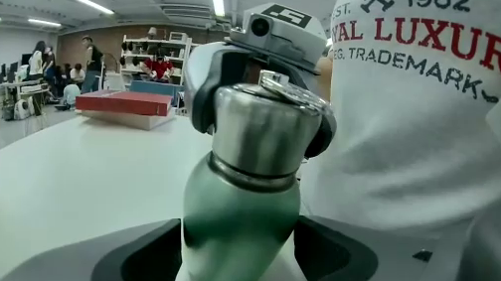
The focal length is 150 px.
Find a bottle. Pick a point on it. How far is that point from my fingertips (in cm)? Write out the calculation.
Where the fingertips would meet: at (248, 215), depth ≈ 11.0 cm
Bottle: at (243, 191), depth ≈ 5.5 cm
Forward = object depth - fingertip depth = 5.5 - 11.0 = -5.5 cm
Right of the fingertips ≈ -0.6 cm
Down from the fingertips ≈ -3.7 cm
Distance = √(forward² + right² + down²) = √((-5.5)² + (-0.6)² + (-3.7)²) = 6.7 cm
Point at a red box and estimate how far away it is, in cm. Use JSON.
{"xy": [132, 102], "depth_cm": 31.0}
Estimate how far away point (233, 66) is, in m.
0.114
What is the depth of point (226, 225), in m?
0.058
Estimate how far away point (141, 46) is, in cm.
316.4
